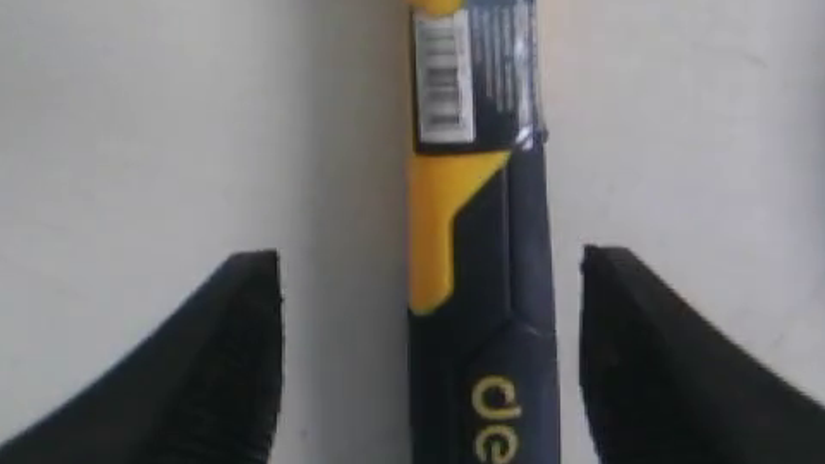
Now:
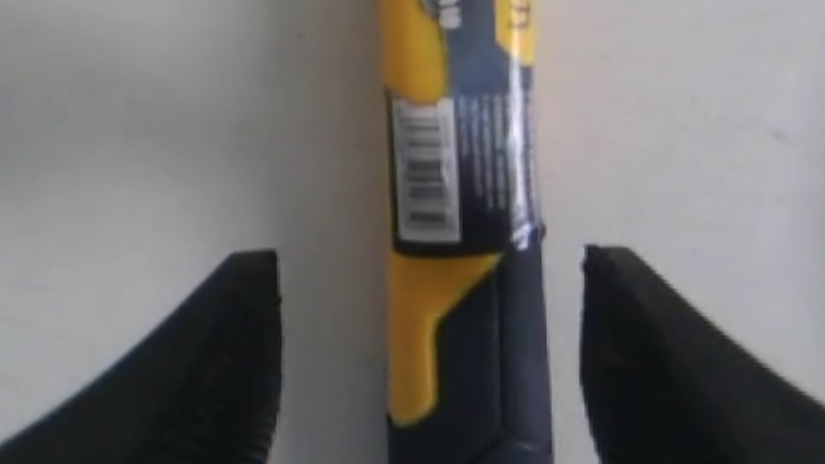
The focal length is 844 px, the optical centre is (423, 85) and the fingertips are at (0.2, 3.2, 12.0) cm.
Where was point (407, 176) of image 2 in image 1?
[427, 82]
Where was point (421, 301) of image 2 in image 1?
[439, 197]
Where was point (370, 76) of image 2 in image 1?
[393, 1]
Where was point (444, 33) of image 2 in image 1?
out of view
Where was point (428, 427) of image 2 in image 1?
[444, 314]
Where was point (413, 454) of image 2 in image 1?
[431, 339]
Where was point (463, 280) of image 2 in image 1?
[476, 177]
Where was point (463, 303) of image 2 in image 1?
[476, 197]
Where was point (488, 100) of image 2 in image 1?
[498, 11]
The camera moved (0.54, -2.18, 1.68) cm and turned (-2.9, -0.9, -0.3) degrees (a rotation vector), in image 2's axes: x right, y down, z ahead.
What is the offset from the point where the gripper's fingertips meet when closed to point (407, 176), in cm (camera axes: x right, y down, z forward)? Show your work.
In image 1: (427, 82)
Lens distortion: small
Corrected for the turn = (427, 82) rotated by (2.9, 0.9, 0.3) degrees = (440, 39)
Parallax in y = 39 - 176 = -137 px
Pixels from centre = 39 - 85 = -46 px
Depth = (focal length · move down - pixels from centre · move ahead) / parallax = (844 · (-2.18) - (-46) · 1.68) / (-137) = (-1839.92 - (-77.28)) / (-137) = -1762.64 / (-137) = 12.9 cm
Right of the camera = (x - centre x) · depth / focal length = (407 - 423) · 12.9 / 844 = -0.2 cm
Down from the camera = (y - centre y) · depth / focal length = (176 - 85) · 12.9 / 844 = 1.4 cm
From the fingertips = (right, down, depth) - fingertips = (-0.2, 1.4, 12.9) - (0.2, 3.2, 12.0) = (-0.4, -1.8, 0.9) cm
Between the fingers? maybe
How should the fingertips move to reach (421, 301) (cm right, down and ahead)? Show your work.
In image 1: (439, 197)
Lens distortion: small
Corrected for the turn = (439, 197) rotated by (2.9, 0.9, 0.3) degrees = (452, 154)
Parallax in y = 154 - 301 = -147 px
Pixels from centre = 154 - 85 = 69 px
Depth = (focal length · move down - pixels from centre · move ahead) / parallax = (844 · (-2.18) - 69 · 1.68) / (-147) = (-1839.92 - 115.92) / (-147) = -1955.84 / (-147) = 13.3 cm
Right of the camera = (x - centre x) · depth / focal length = (421 - 423) · 13.3 / 844 = 0.0 cm
Down from the camera = (y - centre y) · depth / focal length = (301 - 85) · 13.3 / 844 = 3.4 cm
From the fingertips = (right, down, depth) - fingertips = (0.0, 3.4, 13.3) - (0.2, 3.2, 12.0) = (-0.2, 0.2, 1.3) cm
Between the fingers? maybe
